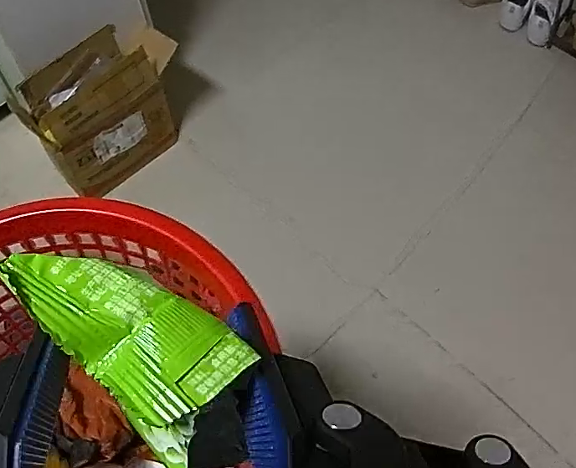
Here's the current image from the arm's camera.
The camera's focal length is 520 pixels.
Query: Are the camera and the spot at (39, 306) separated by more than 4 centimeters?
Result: Yes
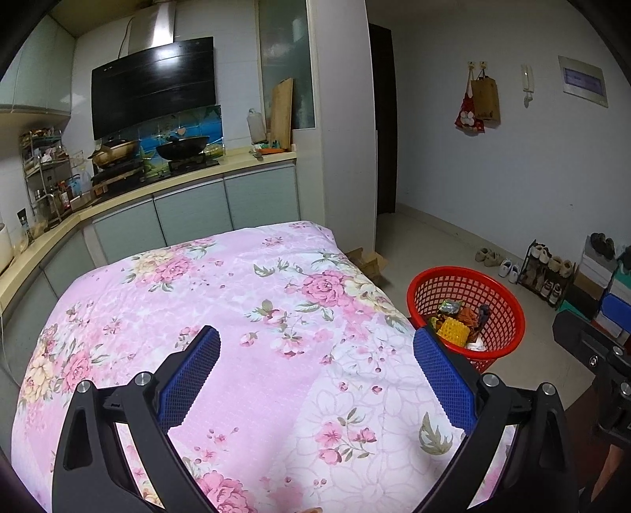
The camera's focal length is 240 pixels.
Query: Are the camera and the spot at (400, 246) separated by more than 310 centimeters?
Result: No
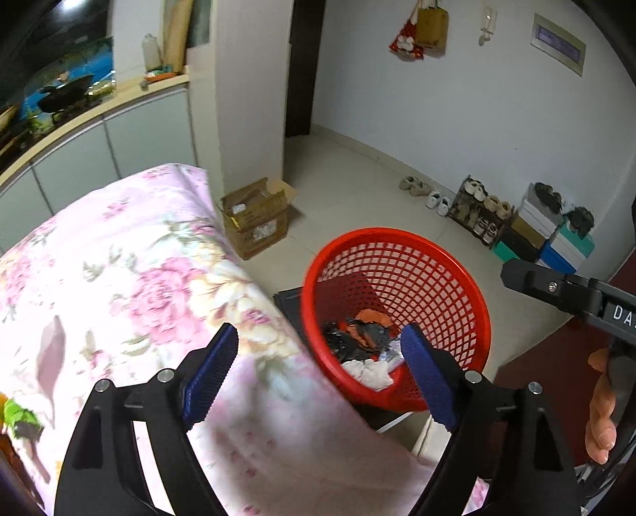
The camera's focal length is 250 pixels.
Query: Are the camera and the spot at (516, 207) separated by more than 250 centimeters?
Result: No
